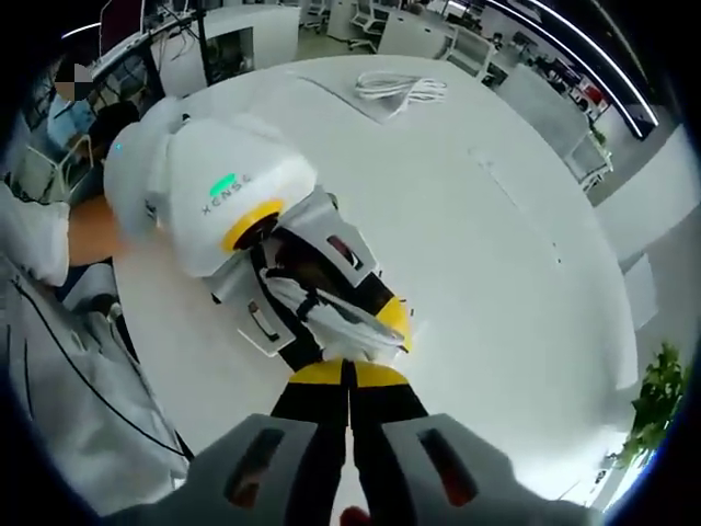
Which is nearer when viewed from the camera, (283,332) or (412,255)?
(283,332)

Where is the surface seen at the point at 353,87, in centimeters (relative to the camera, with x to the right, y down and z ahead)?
(0.7, -35.2, 37.1)

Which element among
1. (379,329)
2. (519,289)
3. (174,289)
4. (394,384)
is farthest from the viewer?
(519,289)

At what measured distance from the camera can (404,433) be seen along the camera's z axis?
5.0 cm

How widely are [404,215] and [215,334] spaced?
243mm

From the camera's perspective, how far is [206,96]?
31.0 centimetres

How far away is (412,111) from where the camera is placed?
1.204 feet

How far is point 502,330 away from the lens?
0.768 ft

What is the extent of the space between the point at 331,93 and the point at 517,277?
445 millimetres

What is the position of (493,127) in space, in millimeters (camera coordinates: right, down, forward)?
(365, -339, 429)

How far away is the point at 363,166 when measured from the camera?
284mm

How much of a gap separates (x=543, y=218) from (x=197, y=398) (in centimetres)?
60.4

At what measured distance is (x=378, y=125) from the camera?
1.072 feet

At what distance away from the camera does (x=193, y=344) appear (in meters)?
0.175

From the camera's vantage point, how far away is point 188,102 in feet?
0.982

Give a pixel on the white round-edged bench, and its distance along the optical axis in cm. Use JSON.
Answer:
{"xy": [515, 219], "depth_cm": 31.0}

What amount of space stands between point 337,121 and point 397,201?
6.72 inches

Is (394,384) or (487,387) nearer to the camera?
(394,384)
